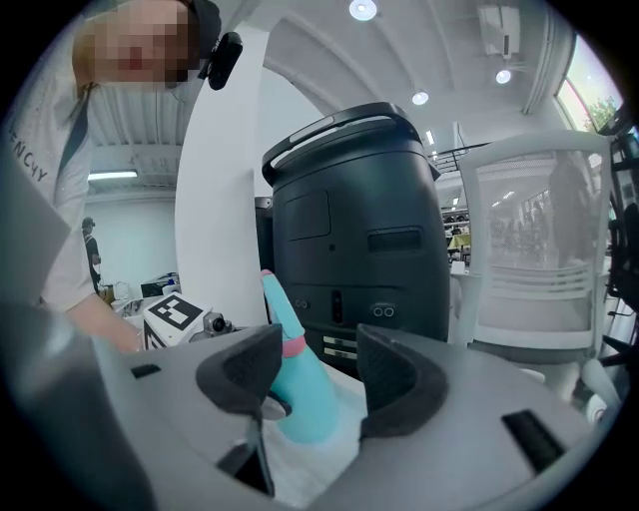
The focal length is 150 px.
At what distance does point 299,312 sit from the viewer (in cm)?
44.3

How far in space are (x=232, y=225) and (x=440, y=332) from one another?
64.0 cm

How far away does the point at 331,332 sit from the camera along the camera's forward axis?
38.3cm

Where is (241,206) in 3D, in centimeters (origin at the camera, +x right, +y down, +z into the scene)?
(-24.2, -14.9, 43.2)

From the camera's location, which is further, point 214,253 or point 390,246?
point 214,253

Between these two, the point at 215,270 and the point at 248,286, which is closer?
the point at 215,270

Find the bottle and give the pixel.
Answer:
(300, 399)

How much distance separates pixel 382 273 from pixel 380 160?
26.5cm

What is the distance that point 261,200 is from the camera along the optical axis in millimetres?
800

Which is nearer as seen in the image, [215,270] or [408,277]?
[408,277]

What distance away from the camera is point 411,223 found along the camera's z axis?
0.292m

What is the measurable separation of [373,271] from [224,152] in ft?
1.843

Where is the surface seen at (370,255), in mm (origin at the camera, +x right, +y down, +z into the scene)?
(118, 3, 328)

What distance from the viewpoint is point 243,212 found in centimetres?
43.6

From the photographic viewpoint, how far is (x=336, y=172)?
0.354 meters

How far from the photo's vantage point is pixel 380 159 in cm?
30.7

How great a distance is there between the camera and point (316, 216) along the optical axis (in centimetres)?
39.0

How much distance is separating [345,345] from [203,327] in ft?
1.127
